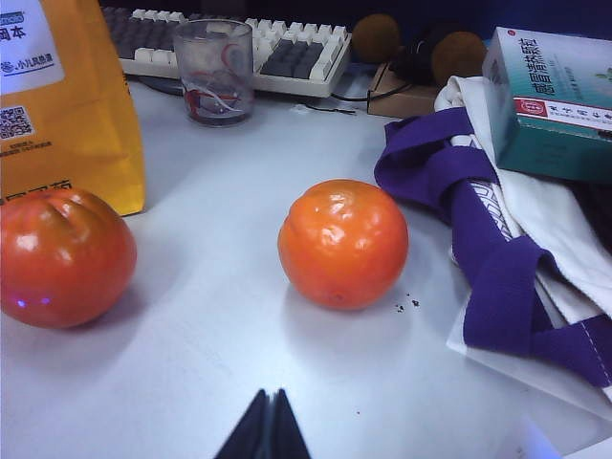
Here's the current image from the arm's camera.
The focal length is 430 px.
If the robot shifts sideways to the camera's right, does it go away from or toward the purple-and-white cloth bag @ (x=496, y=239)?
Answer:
toward
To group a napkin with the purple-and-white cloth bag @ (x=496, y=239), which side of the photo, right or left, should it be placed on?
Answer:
right
